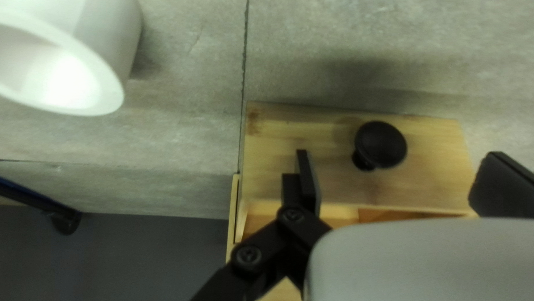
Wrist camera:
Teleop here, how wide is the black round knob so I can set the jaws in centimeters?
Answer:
2.9 centimetres
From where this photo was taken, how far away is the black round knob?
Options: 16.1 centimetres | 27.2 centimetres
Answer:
16.1 centimetres
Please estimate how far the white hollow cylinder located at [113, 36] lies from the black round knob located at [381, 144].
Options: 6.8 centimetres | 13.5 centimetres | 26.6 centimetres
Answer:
13.5 centimetres
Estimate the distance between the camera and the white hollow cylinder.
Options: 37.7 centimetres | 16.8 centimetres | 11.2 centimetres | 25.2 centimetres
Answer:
11.2 centimetres
